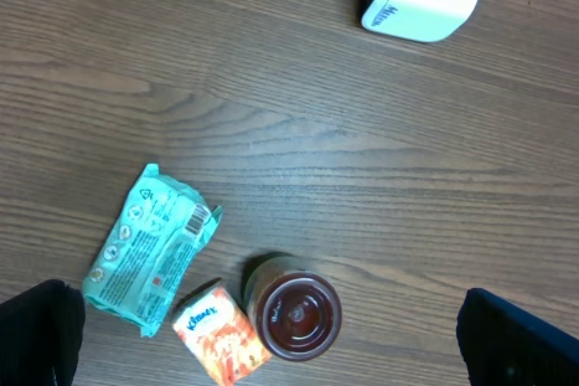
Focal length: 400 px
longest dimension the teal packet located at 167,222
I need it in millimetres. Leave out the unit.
115
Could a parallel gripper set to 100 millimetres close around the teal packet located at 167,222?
Yep
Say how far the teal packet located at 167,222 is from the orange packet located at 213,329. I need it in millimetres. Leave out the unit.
95
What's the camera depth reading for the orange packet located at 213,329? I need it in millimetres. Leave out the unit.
328
